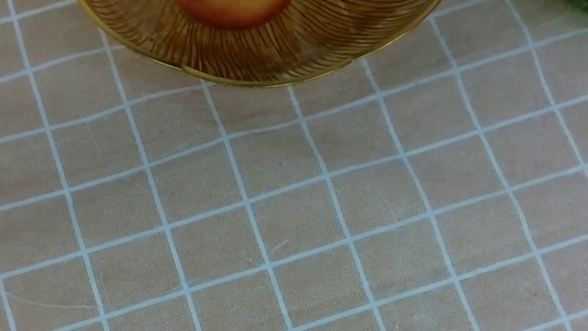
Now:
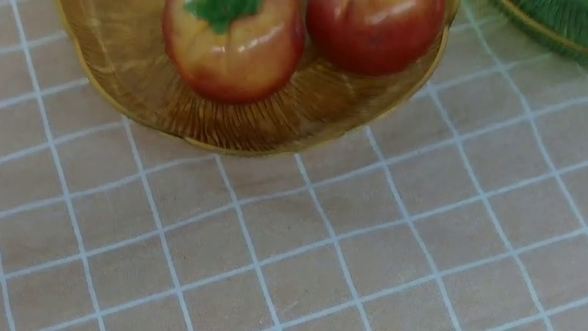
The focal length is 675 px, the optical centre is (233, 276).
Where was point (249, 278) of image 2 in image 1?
[238, 216]
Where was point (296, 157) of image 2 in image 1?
[289, 89]
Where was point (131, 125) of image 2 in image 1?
[116, 52]
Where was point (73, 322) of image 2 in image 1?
[59, 259]
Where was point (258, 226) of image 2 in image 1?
[248, 161]
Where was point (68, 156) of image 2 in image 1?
[47, 84]
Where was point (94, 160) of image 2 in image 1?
[76, 89]
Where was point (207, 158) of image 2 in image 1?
[195, 89]
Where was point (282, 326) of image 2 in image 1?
[272, 265]
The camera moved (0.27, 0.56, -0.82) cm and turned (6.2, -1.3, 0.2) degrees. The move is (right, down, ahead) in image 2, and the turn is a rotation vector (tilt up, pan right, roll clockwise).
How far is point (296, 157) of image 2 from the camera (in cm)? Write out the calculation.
Same point in image 1: (289, 89)
Lens distortion: small
Corrected for the turn = (289, 89) rotated by (-6.2, 1.3, -0.2) degrees = (302, 165)
Parallax in y = 165 − 157 = 8 px, too small to triangulate
Depth ≈ 42.0 cm
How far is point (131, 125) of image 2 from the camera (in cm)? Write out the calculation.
Same point in image 1: (116, 52)
Lens distortion: small
Corrected for the turn = (116, 52) rotated by (-6.2, 1.3, -0.2) degrees = (134, 132)
Parallax in y = 132 − 125 = 7 px, too small to triangulate
Depth ≈ 42.7 cm
